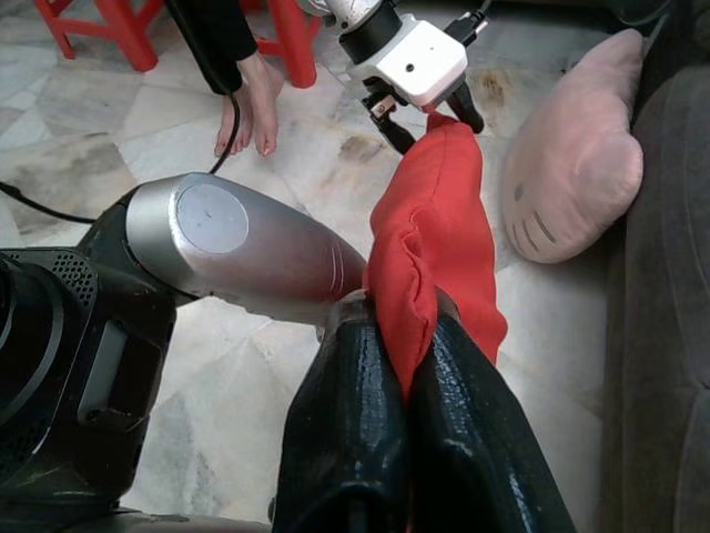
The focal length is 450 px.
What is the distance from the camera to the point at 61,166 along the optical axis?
1.182 metres

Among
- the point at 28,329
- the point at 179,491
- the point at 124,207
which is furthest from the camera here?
the point at 179,491

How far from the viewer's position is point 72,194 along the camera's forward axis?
3.698 feet

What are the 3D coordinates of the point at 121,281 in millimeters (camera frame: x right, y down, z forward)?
(-140, 14, 272)

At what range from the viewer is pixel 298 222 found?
39.2cm

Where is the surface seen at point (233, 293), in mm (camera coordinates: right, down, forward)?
(-93, 27, 348)

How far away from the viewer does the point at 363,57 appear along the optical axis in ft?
1.077

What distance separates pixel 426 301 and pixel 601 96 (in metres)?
0.913

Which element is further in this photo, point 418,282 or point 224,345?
point 224,345

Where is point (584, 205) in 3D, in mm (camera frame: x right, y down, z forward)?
(416, -95, 810)

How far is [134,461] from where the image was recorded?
0.922 feet

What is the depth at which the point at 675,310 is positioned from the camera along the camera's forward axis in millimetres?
605

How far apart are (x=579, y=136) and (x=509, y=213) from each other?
222 mm

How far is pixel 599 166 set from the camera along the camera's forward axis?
0.789 meters

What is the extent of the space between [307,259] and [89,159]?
1.054m

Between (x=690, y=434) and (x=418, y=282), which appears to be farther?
(x=690, y=434)

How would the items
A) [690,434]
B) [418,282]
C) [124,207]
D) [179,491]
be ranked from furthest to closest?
[179,491] > [690,434] > [124,207] > [418,282]

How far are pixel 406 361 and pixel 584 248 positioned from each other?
884 mm

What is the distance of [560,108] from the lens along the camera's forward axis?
84.7 centimetres

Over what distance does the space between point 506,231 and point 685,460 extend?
22.38 inches

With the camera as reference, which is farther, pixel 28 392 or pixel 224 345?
pixel 224 345

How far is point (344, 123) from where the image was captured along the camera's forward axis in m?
1.202

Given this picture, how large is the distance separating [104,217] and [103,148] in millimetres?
1032
